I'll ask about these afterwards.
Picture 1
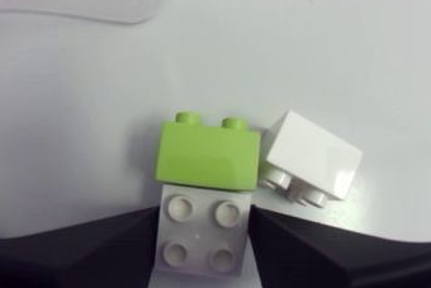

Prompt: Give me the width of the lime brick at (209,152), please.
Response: 19 millimetres.

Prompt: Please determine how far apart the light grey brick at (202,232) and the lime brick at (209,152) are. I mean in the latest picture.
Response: 41 millimetres.

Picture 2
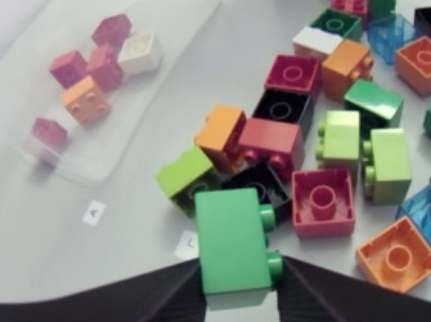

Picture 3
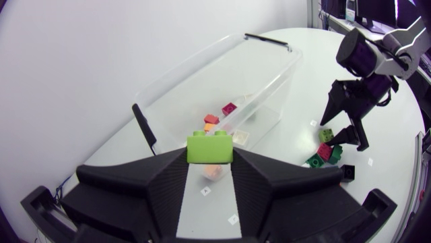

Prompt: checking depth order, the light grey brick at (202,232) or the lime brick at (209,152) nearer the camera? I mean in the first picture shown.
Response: The lime brick.

